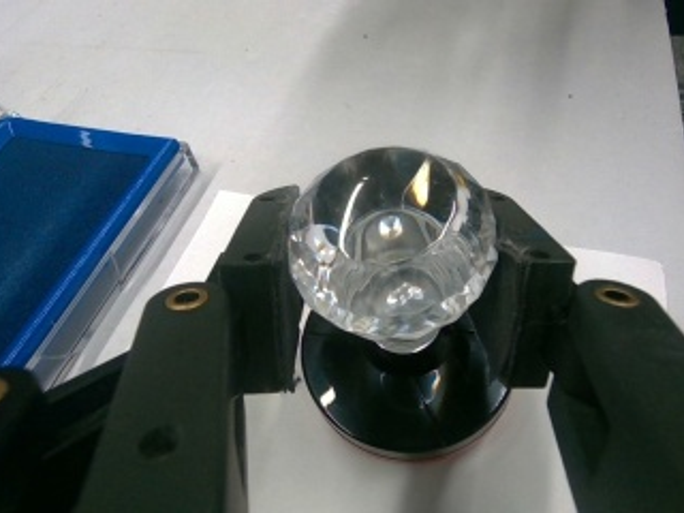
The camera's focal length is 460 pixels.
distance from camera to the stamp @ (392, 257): 8 centimeters
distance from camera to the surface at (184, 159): 17 centimeters
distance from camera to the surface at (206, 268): 15 centimeters
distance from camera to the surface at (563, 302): 8 centimeters
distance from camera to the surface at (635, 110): 17 centimeters
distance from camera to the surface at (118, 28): 26 centimeters
